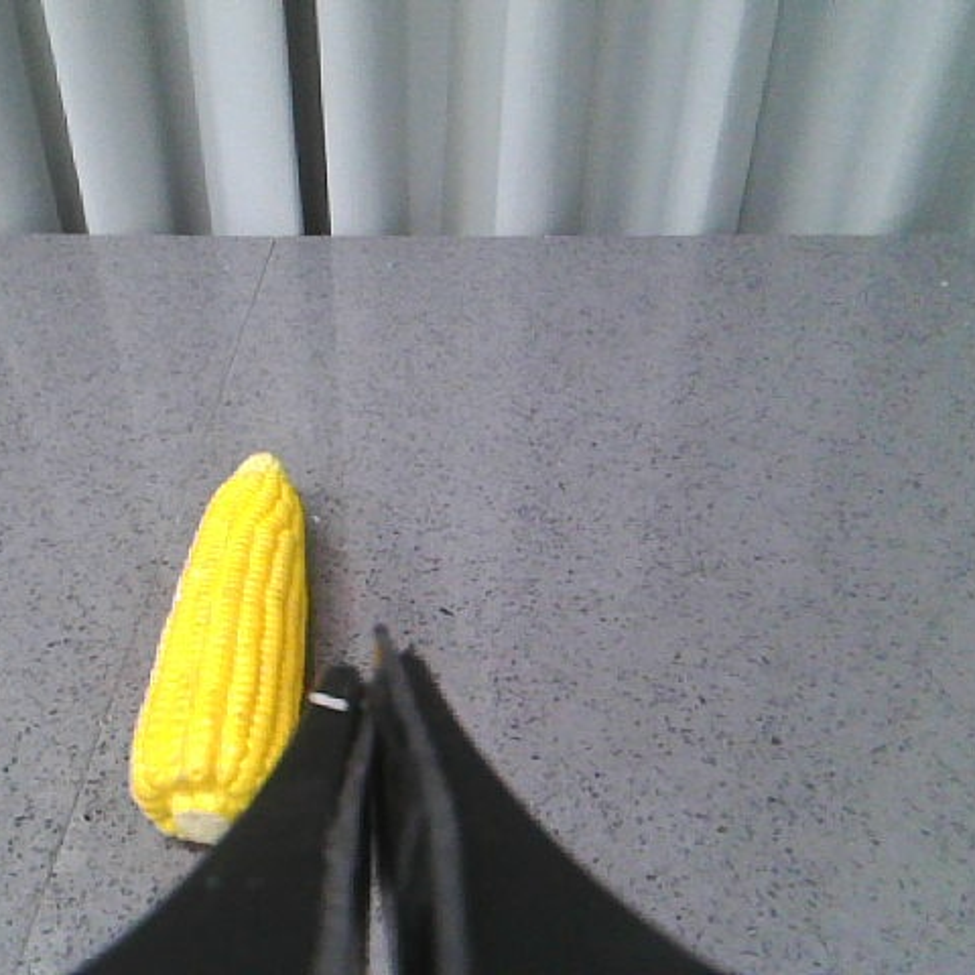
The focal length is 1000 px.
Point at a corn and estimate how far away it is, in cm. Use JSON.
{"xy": [224, 699], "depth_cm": 31.3}
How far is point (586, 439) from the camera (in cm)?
48.9
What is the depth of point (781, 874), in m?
0.31
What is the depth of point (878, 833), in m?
0.32
